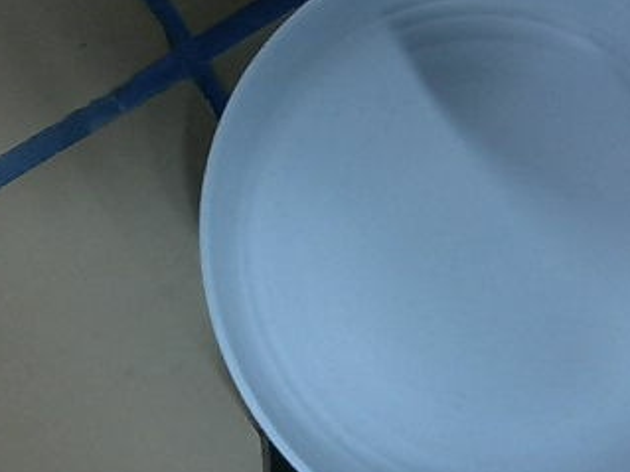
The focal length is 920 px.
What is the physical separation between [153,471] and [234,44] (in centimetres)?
16.7

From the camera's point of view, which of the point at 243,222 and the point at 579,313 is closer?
the point at 243,222

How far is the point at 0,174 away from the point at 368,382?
15.2cm

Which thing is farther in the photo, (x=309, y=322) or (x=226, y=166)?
(x=309, y=322)

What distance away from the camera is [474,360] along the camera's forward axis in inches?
12.95

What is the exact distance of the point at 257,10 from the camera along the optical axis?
1.071 ft

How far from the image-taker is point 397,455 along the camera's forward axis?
1.013 ft

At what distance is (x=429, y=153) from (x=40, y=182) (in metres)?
0.14

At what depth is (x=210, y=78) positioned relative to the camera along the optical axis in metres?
0.33

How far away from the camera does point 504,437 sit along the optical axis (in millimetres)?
321

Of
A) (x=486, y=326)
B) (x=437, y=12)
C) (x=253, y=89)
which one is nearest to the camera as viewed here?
(x=253, y=89)

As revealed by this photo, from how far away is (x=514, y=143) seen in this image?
32.5cm

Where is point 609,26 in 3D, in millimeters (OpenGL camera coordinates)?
(98, 70, -309)

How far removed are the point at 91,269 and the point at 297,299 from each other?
82 mm

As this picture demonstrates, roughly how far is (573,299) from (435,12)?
0.369ft

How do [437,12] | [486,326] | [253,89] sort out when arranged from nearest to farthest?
[253,89], [437,12], [486,326]

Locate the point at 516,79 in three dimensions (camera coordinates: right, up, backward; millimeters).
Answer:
(70, 54, -321)

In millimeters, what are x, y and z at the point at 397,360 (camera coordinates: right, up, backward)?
(29, -43, -323)

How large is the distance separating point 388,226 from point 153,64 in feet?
0.34

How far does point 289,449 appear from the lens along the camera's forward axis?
274mm

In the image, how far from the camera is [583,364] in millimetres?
329

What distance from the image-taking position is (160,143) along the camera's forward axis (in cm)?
33.3

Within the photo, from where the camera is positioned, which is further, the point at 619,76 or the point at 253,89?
the point at 619,76
